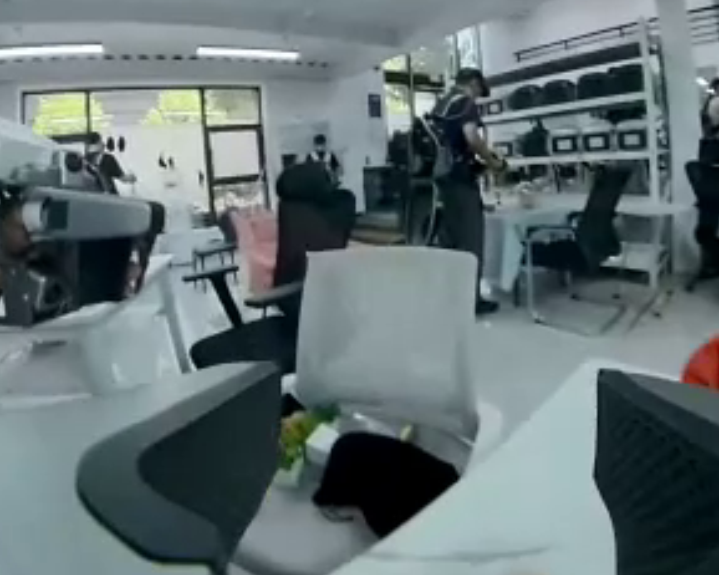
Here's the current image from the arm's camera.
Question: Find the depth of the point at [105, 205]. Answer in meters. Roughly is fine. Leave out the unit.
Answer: 0.24

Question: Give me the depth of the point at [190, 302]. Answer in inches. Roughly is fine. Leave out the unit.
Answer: 146

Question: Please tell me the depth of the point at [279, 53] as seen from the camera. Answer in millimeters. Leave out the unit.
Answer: 3786

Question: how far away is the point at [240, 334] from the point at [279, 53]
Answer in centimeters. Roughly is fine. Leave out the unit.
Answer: 358

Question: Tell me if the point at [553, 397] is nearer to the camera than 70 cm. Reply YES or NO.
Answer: YES.

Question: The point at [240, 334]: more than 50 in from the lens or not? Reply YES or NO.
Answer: YES.

